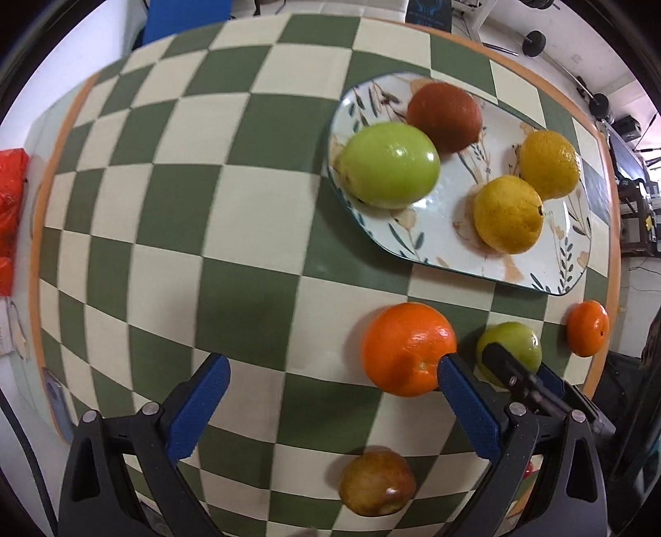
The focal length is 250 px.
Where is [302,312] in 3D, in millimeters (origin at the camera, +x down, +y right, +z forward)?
(23, -22, 184)

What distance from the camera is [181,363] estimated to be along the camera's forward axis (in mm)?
184

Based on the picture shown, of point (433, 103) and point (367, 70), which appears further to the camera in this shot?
point (367, 70)

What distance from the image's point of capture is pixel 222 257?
0.592ft

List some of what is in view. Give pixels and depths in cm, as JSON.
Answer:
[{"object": "flowered oval plate", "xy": [550, 256], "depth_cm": 17.6}, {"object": "green apple", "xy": [391, 165], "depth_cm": 12.3}, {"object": "red-green apple", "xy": [378, 483], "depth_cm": 14.5}, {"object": "dark red fruit", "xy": [444, 112], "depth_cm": 12.4}]

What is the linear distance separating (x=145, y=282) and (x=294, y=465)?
21.6cm

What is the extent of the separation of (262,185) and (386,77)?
0.132m

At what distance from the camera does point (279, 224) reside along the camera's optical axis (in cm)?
18.0

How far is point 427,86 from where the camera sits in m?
0.123

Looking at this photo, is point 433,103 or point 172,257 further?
point 172,257

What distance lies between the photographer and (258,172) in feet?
0.583

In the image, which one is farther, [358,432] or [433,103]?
[358,432]

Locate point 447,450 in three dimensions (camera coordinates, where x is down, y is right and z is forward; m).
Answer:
(0.171, 0.116, 0.195)

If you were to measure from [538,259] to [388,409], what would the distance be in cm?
19.2

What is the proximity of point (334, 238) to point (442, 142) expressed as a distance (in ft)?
0.343

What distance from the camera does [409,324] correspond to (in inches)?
5.63

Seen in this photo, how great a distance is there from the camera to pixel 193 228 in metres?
0.179

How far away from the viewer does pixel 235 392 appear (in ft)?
0.611
